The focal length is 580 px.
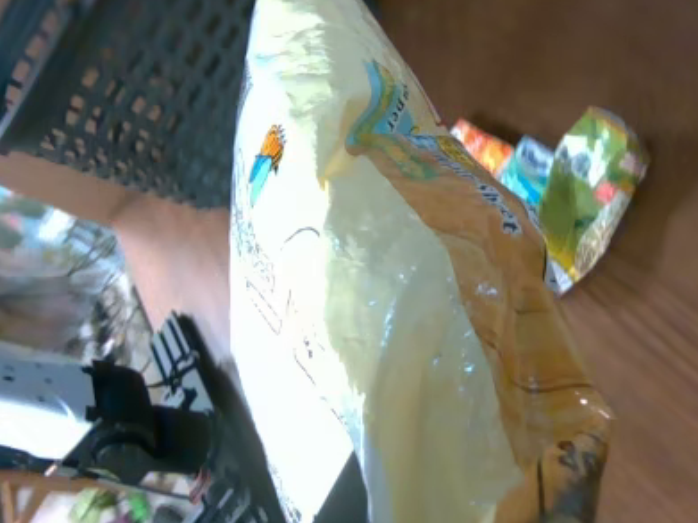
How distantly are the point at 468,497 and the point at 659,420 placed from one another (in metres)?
0.345

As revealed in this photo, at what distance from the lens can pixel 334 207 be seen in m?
0.091

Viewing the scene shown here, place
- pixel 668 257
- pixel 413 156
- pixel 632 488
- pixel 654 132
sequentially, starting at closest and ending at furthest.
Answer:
pixel 413 156 → pixel 632 488 → pixel 668 257 → pixel 654 132

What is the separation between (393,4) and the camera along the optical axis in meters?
0.700

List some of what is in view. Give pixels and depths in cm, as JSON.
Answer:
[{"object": "bag", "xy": [375, 293], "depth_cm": 7.9}]

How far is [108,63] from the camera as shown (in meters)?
0.580

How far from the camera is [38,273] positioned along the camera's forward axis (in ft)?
9.650

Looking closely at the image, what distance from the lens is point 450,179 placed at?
0.098 m

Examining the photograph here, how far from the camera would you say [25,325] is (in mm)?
3018

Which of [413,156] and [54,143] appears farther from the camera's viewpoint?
[54,143]

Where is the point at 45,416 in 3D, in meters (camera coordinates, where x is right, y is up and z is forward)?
(-0.236, -0.122, 0.478)

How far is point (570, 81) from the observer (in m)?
0.487

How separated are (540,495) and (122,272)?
3.190 metres

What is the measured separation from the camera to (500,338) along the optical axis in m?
0.075

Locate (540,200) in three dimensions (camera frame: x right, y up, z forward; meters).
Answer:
(0.146, 0.046, 0.428)

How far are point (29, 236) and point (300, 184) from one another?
3.123 meters

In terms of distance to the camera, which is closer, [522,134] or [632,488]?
[632,488]
